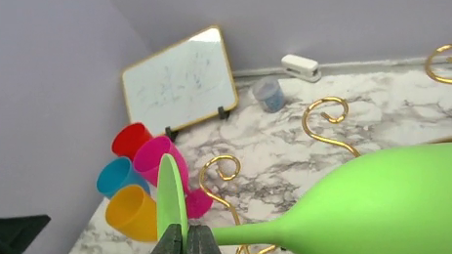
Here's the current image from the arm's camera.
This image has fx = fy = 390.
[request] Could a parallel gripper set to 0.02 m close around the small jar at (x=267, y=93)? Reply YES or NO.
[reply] NO
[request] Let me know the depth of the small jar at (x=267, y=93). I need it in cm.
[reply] Looking through the camera, the small jar at (x=267, y=93) is about 81.5 cm away.
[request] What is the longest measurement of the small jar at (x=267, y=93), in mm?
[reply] Along its longest axis, the small jar at (x=267, y=93) measures 79 mm.
